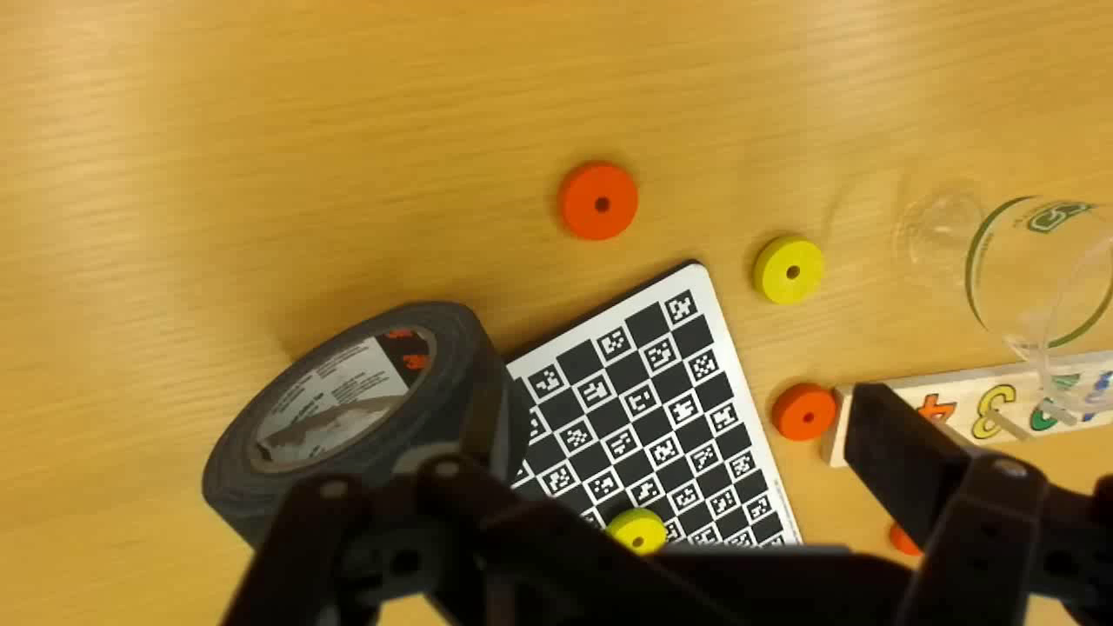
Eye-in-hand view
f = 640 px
Input: In the image, should the yellow disc at pixel 789,259 move up or down to reach the checkered board at pixel 647,437?
Output: down
Input: With respect to the orange disc at pixel 601,189, what is the relative position of the checkered board at pixel 647,437 along the camera's left/right, up/down and forward/back axes?
Output: right 30 mm, then down 126 mm, then forward 62 mm
Input: Can you tell me if the orange disc at pixel 601,189 is right or left of the yellow disc at pixel 789,259 in this shot?
Output: left
Input: Does the orange disc at pixel 601,189 have a width above 50 mm? Write 1 for yes and 0 for no.
Output: 0
